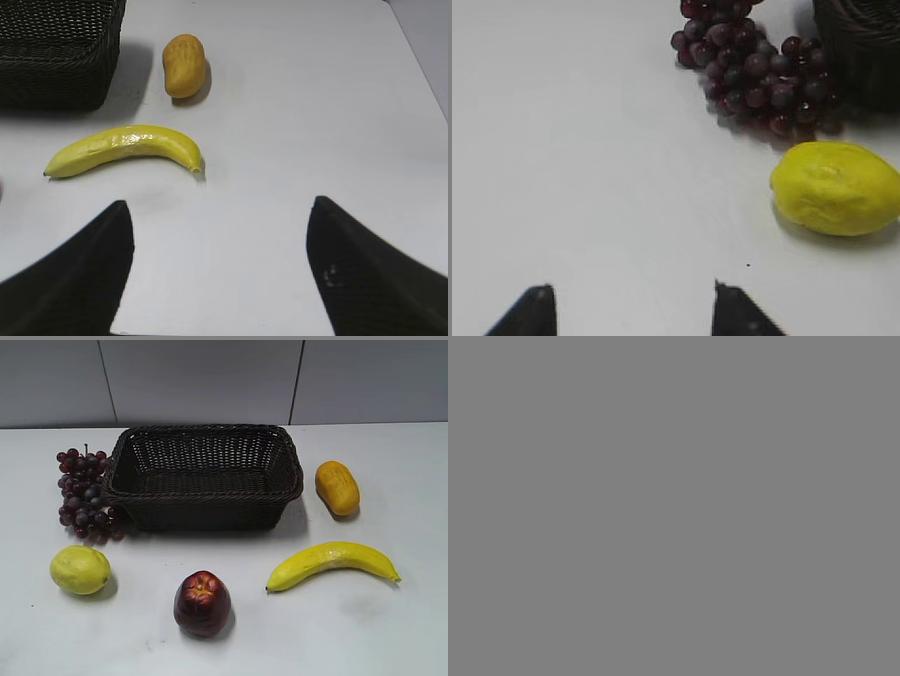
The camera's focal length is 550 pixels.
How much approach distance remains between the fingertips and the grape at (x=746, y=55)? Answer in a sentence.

The forward offset of the grape at (x=746, y=55) from the gripper's fingertips along the approach axis is 38.5 cm.

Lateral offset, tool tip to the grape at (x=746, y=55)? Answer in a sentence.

Seen from the wrist camera, the grape at (x=746, y=55) is offset from the fingertips by 10.3 cm right.

